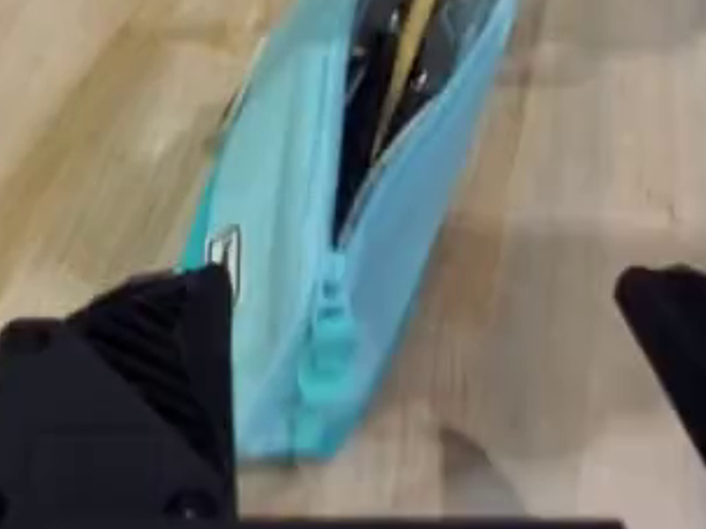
Between the spot at 92,478 and the spot at 560,376, the one that comes first in depth is the spot at 92,478.
In this image, the depth of the yellow pen at 415,5 is roughly 382 millimeters.
The camera is separated from the spot at 154,199 by 359 millimeters.
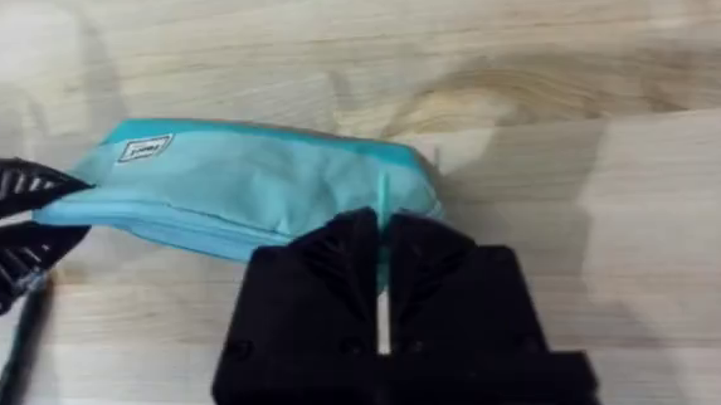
Between the spot at 434,77 and the bag at 249,183, the one that comes first in depth is the bag at 249,183.
In this image, the depth of the spot at 199,311 is roughly 339 millimeters.
The camera is separated from the spot at 147,183 by 242 millimeters.
